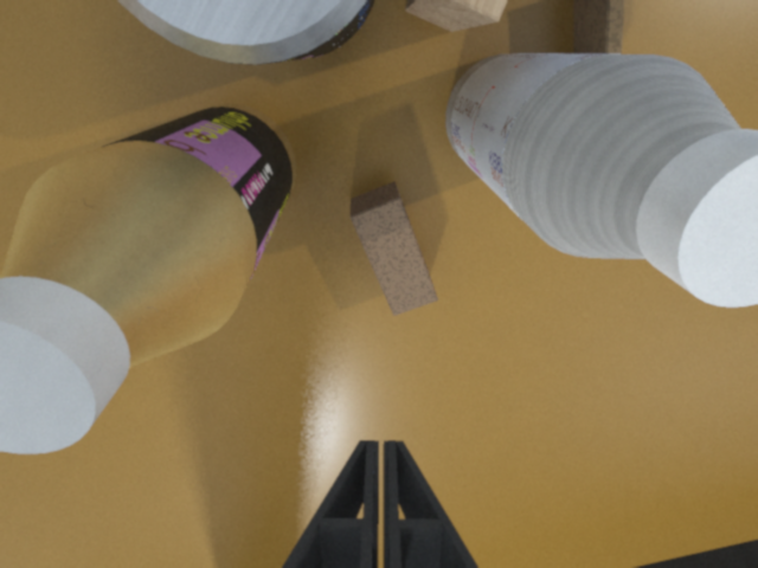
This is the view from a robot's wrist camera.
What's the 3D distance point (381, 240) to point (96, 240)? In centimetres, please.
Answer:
13.6 cm
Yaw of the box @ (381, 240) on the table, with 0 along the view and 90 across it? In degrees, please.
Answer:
16°
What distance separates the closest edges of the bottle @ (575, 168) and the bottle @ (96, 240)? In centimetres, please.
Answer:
7.7 cm
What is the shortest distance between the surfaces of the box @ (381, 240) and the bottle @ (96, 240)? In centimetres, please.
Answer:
3.0 cm
